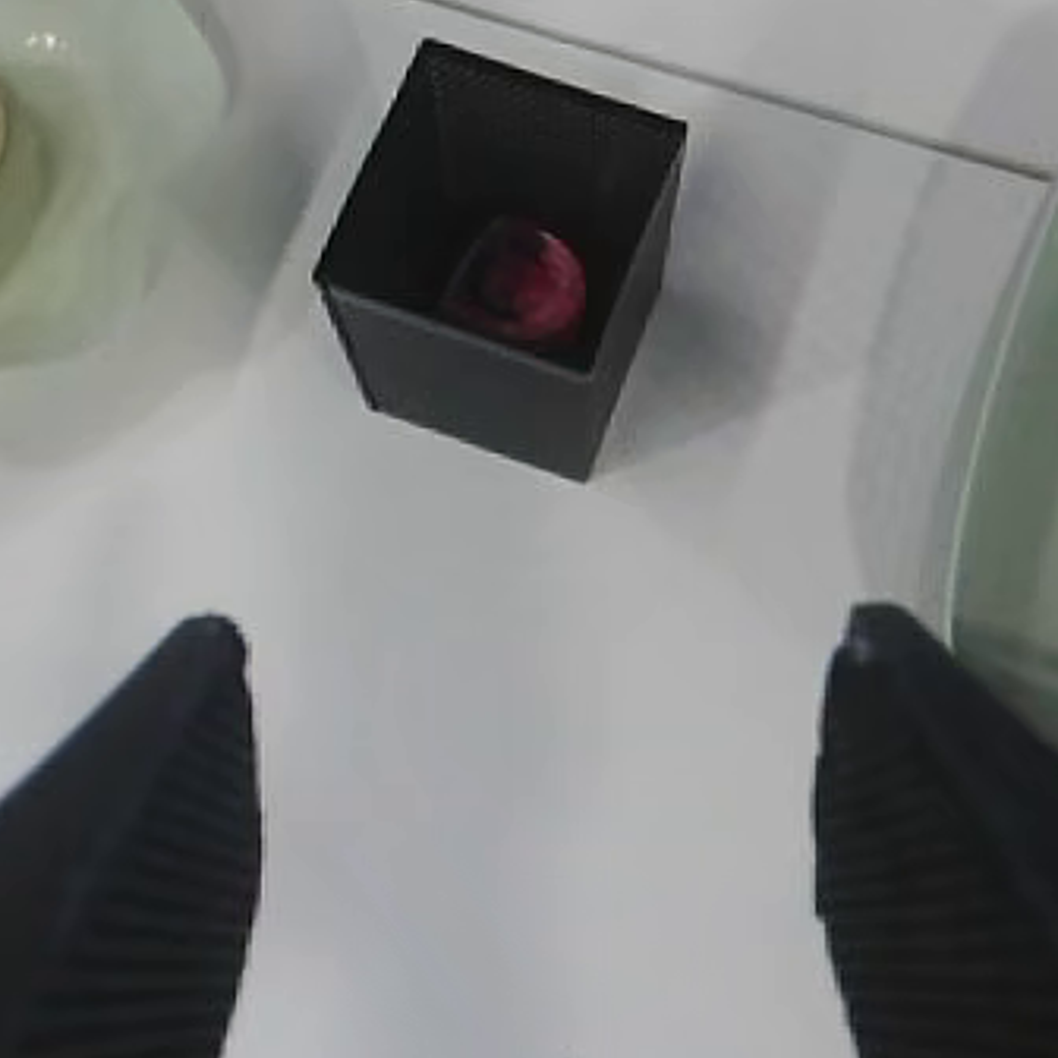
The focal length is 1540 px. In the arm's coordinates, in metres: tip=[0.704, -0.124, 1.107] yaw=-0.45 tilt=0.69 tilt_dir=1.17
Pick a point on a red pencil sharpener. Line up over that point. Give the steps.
Red pencil sharpener: pixel (527, 281)
Spot straight below the gripper: (556, 719)
Error right in the image ~ -0.007 m
Error up in the image ~ 0.127 m
Image right, in the arm's axes = (cos(yaw), sin(yaw)) = (cos(-0.45), sin(-0.45)) = (0.900, -0.435)
Image up, in the arm's axes = (-sin(yaw), cos(yaw)) = (0.435, 0.900)
Move = error right * image right + error up * image up = -0.007 * (0.900, -0.435) + 0.127 * (0.435, 0.900) = (0.049, 0.117) m
Target = tip + move = (0.704, -0.124) + (0.049, 0.117) = (0.753, -0.007) m
Distance to move = sqrt(0.049**2 + 0.117**2) = 0.127 m
Lined up already (within 0.02 m)? 0.127 >= 0.02, so no
